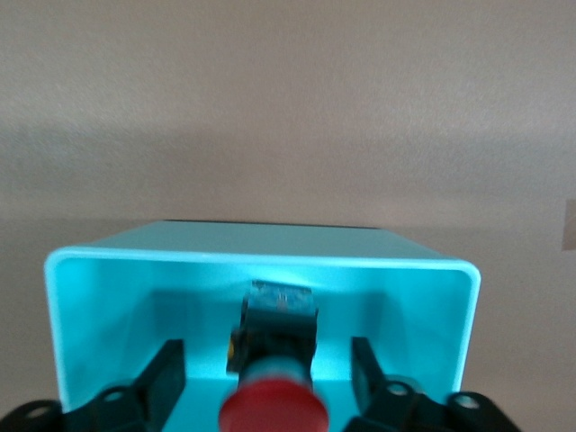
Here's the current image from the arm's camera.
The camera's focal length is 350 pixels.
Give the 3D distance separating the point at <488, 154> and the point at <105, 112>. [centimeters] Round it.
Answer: 19 cm
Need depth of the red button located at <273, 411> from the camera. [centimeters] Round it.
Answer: 10 cm
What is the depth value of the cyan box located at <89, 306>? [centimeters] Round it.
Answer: 13 cm
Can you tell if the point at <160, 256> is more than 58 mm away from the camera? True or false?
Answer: true
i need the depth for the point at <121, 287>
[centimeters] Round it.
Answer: 15 cm
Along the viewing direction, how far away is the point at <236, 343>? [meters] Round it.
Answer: 0.13 m
